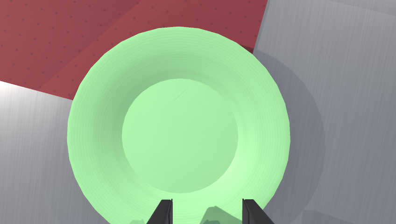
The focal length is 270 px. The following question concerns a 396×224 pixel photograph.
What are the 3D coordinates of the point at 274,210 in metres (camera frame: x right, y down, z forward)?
(0.058, 0.075, 0.210)

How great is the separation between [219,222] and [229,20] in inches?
5.64

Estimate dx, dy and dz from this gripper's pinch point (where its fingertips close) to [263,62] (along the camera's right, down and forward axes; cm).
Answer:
(4.1, -10.0, 2.2)

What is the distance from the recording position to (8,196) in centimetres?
20.8

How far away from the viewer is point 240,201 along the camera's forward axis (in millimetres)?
193

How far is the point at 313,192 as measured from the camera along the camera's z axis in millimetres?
209

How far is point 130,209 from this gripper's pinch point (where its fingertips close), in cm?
5.6

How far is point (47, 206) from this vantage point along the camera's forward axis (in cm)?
20.9

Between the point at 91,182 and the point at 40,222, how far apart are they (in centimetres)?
6.2

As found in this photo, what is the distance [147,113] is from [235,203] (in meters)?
0.090

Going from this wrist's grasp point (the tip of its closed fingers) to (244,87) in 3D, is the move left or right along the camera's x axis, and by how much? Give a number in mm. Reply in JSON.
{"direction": "right", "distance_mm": 26}

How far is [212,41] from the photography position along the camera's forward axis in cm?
18.0

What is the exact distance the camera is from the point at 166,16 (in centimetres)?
19.5

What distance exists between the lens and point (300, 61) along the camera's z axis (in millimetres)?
200

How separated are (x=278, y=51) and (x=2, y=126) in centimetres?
21.0

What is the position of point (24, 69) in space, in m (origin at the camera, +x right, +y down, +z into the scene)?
(-0.124, -0.030, 0.198)

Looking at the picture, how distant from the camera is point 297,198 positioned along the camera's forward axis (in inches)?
8.23

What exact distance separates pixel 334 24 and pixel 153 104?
14.2 centimetres

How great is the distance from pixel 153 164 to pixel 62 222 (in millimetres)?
85

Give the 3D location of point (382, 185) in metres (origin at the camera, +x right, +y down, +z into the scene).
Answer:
(0.140, 0.056, 0.208)

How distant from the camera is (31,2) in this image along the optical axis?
19.4cm
